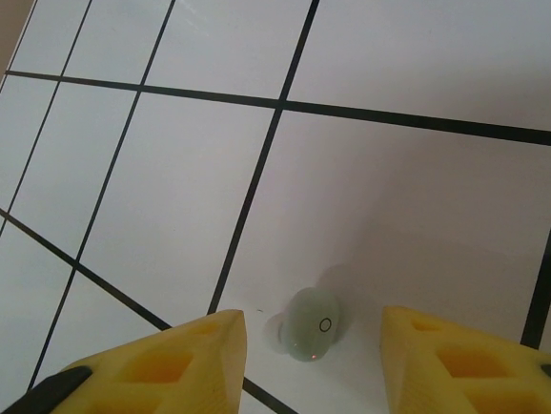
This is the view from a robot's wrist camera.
**Question:** Say the depth of the loose earbud at (x=311, y=328). Roughly is fine.
**Answer:** 4 inches, roughly.

**Question:** Confirm or deny: the loose earbud at (x=311, y=328) is wider than 1.1 inches. Return a boolean.
**Answer:** false

